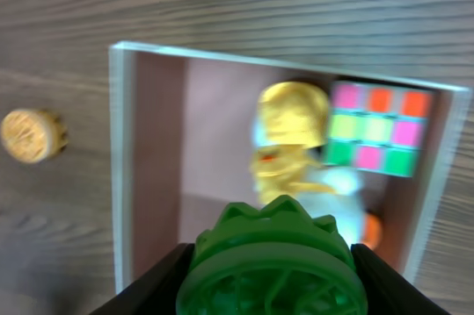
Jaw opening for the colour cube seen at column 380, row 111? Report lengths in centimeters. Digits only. 5.8
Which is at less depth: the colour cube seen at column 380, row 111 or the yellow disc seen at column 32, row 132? colour cube
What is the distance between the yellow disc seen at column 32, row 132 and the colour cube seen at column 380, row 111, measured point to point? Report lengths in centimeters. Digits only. 31.2
